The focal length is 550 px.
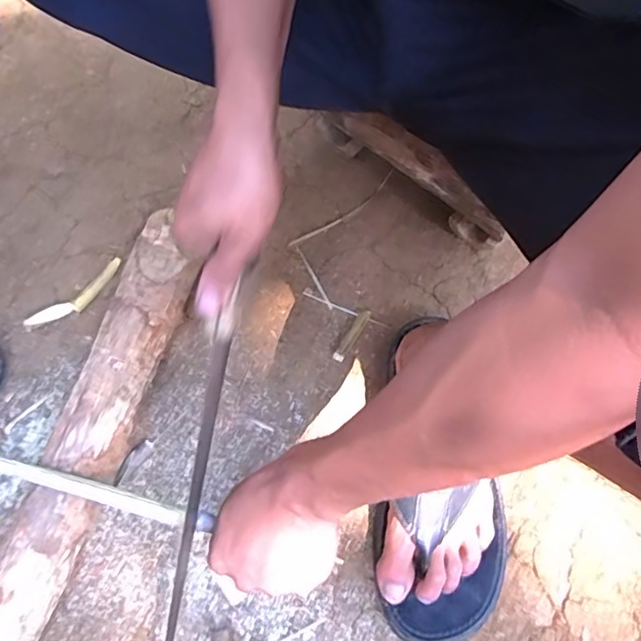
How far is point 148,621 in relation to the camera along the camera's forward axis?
1.535 feet

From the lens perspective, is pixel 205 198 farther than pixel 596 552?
No

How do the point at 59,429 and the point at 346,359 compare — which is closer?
the point at 59,429

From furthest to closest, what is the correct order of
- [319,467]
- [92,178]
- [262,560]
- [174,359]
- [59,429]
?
[92,178] → [174,359] → [59,429] → [262,560] → [319,467]

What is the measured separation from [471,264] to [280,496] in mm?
347

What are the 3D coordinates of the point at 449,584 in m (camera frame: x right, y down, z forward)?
(0.105, 0.215, 0.452)

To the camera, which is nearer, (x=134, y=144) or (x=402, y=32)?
(x=402, y=32)

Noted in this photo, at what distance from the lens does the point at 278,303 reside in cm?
59.1

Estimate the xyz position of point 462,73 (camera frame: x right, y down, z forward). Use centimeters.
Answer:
(8.9, -15.5, 34.7)

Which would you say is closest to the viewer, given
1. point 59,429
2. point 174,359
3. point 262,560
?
point 262,560

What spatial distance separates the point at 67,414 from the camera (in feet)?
1.588

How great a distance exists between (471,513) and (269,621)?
0.194m

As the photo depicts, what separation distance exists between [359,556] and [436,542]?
77 millimetres

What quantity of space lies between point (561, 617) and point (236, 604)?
276mm

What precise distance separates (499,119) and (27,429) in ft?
1.610

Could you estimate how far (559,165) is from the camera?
0.334 m

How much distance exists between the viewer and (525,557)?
1.613 ft

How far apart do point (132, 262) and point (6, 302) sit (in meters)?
0.155

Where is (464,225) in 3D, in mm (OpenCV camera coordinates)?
(156, -102, 599)

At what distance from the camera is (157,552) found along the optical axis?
0.489m

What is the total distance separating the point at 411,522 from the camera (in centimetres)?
44.8

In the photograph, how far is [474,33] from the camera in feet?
1.099

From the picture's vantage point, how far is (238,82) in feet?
1.104
